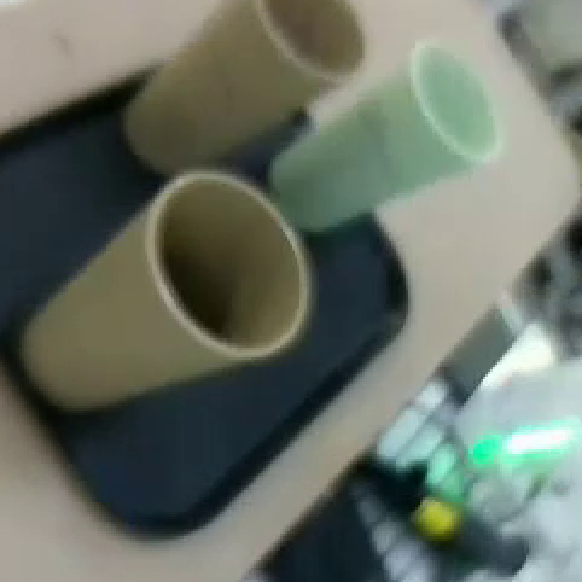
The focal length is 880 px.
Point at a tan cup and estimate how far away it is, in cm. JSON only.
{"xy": [172, 324], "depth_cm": 37.2}
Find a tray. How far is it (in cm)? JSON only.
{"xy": [167, 457], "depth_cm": 53.0}
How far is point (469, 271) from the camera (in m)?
0.744
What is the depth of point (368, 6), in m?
0.761
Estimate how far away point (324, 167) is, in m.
0.581
